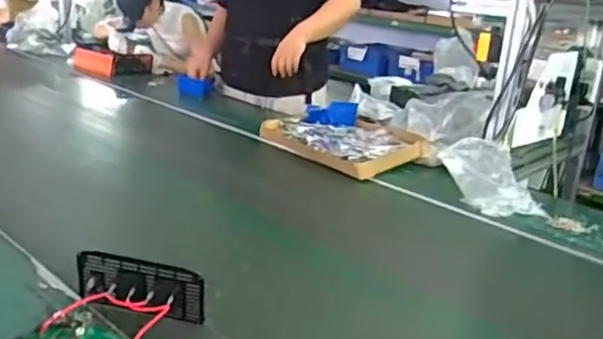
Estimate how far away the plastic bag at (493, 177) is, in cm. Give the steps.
Opposite edges: (437, 154), (548, 217)
Real span ≈ 31.1 cm
Span in the image = √((548 − 437)² + (217 − 154)²) = 128 px
Focal length ≈ 600 px
Distance = focal length × real span ÷ span in the image = 600 × 31.1 ÷ 128 = 145.8 cm
